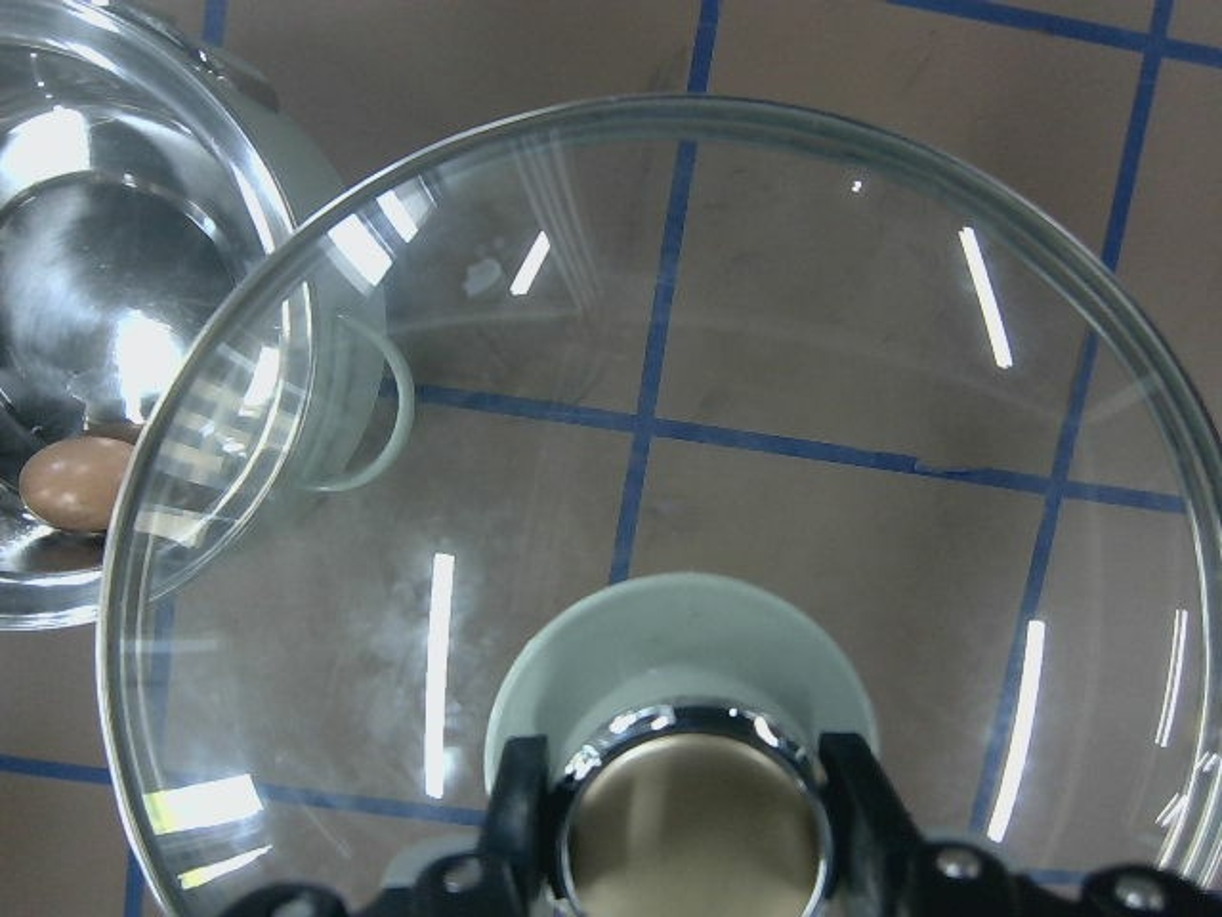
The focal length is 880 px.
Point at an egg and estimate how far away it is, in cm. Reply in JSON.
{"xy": [69, 482], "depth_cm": 39.0}
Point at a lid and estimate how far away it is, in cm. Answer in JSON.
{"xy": [753, 342], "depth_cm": 45.0}
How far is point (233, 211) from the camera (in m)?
0.405
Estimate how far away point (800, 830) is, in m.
0.127
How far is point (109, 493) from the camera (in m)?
0.393
